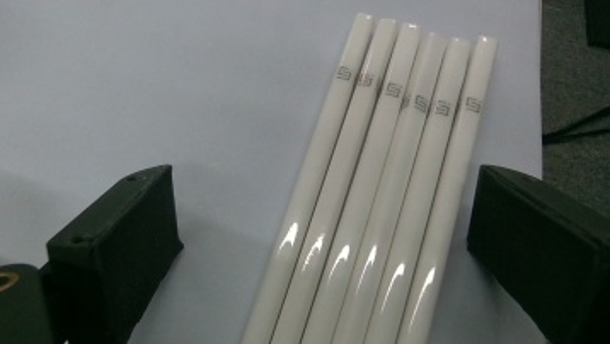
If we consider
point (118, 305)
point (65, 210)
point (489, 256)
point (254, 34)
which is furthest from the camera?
point (254, 34)

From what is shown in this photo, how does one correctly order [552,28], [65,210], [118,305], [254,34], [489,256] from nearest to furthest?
[118,305]
[489,256]
[65,210]
[254,34]
[552,28]

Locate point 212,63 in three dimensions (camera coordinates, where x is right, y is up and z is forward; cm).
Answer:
(-3.3, 3.8, 12.9)

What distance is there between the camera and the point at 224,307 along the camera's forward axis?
95 millimetres

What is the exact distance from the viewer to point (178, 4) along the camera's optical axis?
14.2 cm

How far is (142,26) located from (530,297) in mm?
146

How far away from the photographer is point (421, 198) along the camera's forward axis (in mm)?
104

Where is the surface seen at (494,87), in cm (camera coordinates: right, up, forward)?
(6.5, 2.9, 12.8)

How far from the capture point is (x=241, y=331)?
93 millimetres

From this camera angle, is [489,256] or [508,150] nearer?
[489,256]

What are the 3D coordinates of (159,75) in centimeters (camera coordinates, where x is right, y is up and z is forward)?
(-5.1, 3.4, 12.6)

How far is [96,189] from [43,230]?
0.017 metres

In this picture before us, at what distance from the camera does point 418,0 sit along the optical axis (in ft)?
0.478

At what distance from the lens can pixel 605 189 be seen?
888 mm

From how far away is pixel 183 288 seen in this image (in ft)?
0.316

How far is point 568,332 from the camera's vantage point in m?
0.064

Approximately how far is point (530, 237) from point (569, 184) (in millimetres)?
1003

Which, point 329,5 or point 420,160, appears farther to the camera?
point 329,5

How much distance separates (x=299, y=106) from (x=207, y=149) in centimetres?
3.3

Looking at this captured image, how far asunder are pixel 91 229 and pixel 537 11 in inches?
6.62

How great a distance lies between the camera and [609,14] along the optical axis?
44.66 inches

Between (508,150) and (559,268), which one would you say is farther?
(508,150)

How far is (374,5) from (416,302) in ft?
0.359
